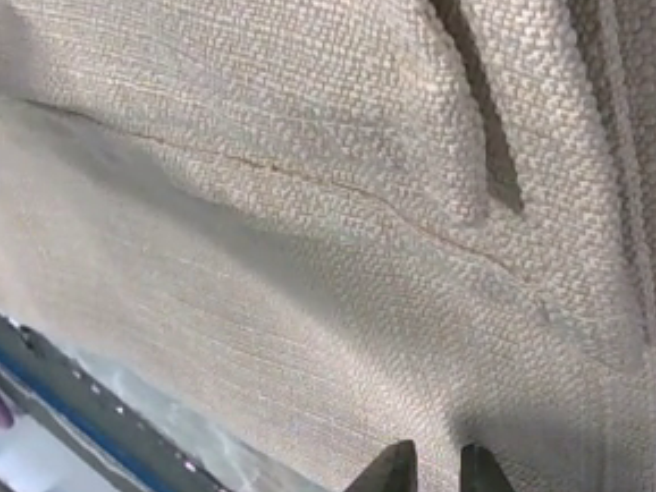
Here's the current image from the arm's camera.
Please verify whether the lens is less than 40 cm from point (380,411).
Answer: Yes.
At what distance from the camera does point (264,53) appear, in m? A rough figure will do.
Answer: 0.11 m from the camera.
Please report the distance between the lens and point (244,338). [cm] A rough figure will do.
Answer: The depth is 19 cm.
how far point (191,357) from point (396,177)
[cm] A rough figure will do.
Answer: Roughly 11 cm in a straight line.
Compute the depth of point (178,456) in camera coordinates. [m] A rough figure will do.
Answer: Its depth is about 0.34 m.
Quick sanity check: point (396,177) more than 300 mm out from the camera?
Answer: No.
